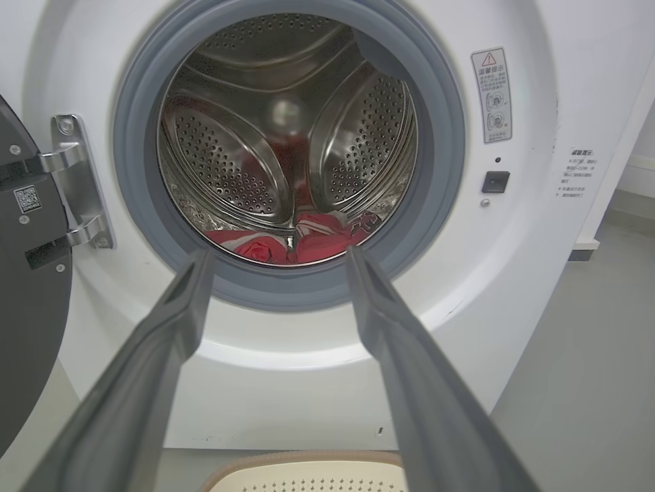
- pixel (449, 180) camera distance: 349 millimetres.
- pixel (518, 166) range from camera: 347 millimetres.
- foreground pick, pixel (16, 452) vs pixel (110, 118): Pixel (110, 118).
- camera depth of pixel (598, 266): 1150 millimetres.
